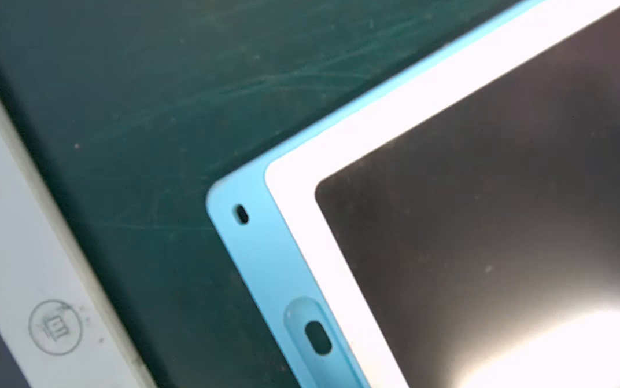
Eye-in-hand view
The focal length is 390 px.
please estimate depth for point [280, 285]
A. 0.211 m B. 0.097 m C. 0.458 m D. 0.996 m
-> B
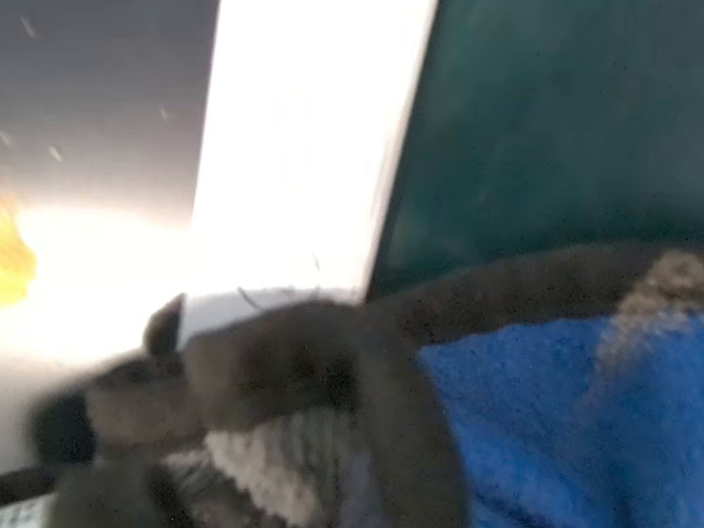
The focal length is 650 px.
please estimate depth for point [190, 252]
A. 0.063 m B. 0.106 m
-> B
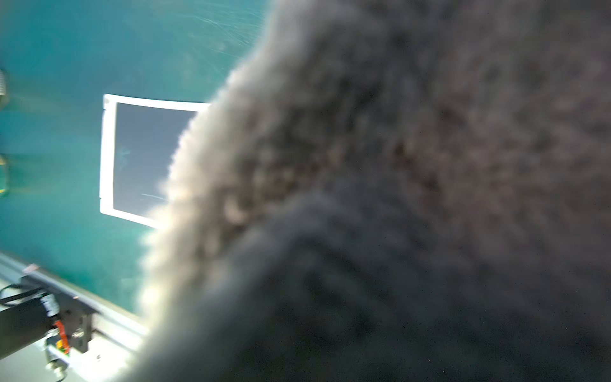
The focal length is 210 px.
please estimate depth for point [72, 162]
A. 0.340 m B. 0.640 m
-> A
